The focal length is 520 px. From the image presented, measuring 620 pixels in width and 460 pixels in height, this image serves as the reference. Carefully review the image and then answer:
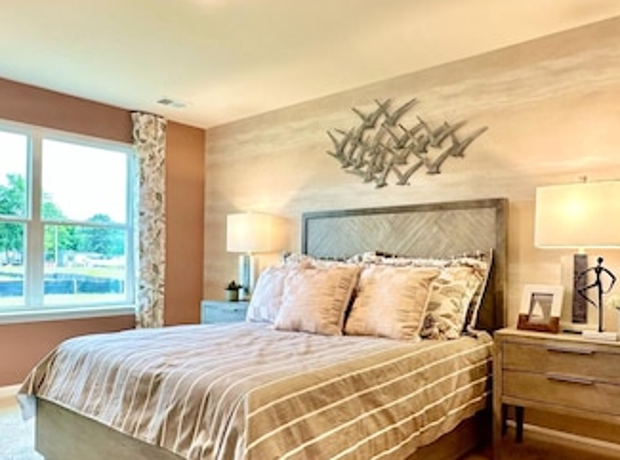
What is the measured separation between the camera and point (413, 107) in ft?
12.7

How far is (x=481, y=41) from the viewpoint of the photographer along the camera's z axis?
339 centimetres

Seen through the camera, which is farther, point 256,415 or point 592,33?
point 592,33

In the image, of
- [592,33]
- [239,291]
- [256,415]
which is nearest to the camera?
[256,415]

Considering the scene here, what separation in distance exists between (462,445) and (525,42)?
2431mm

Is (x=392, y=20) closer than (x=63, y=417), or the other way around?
(x=63, y=417)

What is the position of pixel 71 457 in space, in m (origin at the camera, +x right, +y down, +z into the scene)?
(-1.13, 1.08, 2.28)

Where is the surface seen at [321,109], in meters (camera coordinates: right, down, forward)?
(0.07, -0.97, 4.41)

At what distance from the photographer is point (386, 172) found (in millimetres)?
3952

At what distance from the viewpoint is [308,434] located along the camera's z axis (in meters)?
1.73

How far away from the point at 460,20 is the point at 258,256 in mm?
2563

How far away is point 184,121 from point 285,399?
3947mm

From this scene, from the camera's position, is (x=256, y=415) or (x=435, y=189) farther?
(x=435, y=189)

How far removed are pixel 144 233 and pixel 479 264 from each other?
294cm

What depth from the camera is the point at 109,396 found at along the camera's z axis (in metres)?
2.04

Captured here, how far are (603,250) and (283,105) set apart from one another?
109 inches

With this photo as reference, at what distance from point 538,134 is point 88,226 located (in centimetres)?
361

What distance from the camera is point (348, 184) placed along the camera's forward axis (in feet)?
13.8

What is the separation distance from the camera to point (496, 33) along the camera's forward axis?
3282 millimetres

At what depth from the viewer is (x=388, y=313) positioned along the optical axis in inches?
111

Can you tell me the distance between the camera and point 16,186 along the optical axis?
13.3 ft

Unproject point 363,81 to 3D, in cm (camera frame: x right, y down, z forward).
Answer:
(38, -110, 407)

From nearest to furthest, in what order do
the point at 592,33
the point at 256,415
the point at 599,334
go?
the point at 256,415 → the point at 599,334 → the point at 592,33
